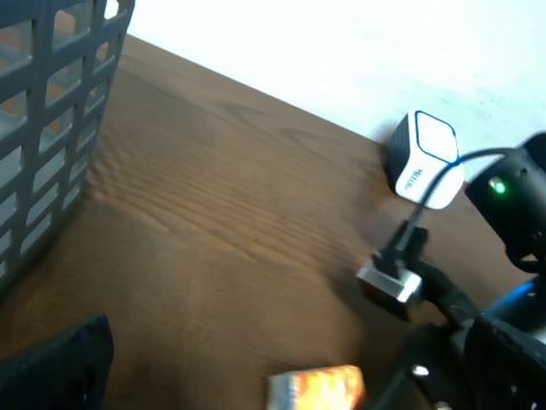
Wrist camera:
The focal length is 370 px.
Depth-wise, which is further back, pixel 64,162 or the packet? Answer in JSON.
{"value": "packet"}
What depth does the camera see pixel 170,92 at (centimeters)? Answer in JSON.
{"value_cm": 45.4}
